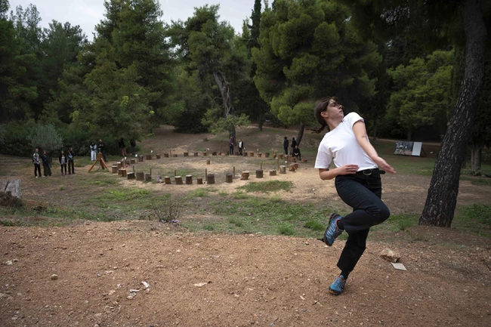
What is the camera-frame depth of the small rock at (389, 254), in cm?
433.2
